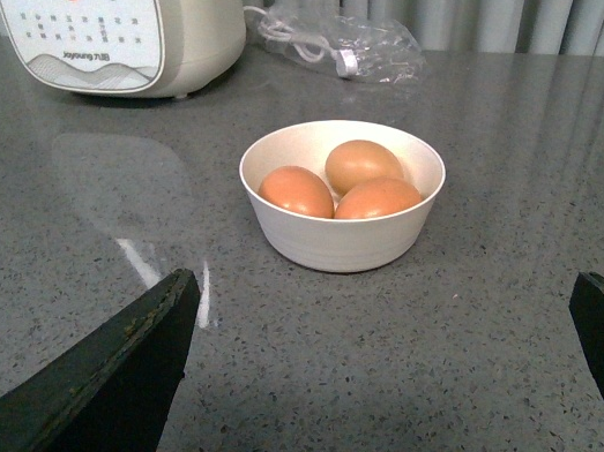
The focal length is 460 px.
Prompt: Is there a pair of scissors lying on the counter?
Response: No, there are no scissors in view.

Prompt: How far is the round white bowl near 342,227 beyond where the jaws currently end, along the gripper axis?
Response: 4.1in

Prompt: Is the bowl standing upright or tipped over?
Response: The bowl is standing upright.

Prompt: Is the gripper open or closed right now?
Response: The gripper is open, with its two dark fingers far apart.

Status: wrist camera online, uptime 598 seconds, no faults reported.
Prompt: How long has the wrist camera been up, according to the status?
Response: 598 seconds

